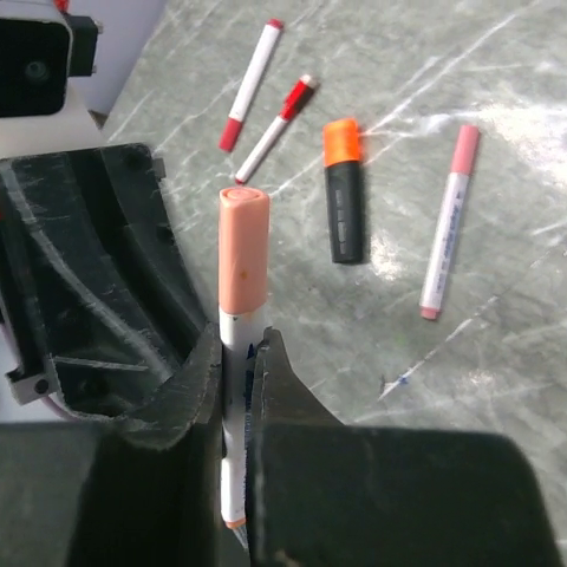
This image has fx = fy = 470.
[request] At what distance from the camera does the orange-tipped black marker at pixel (344,186) appear?
[reply] 0.34 m.
[request] For my lab report, what is the width of the orange-tipped black marker at pixel (344,186)?
[reply] 0.03 m.
[request] camera to the slim white marker at pixel (245,207) distance pls
[reply] 0.11 m.
[request] In the real world, how long is the orange-tipped black marker at pixel (344,186)?
[reply] 0.11 m.
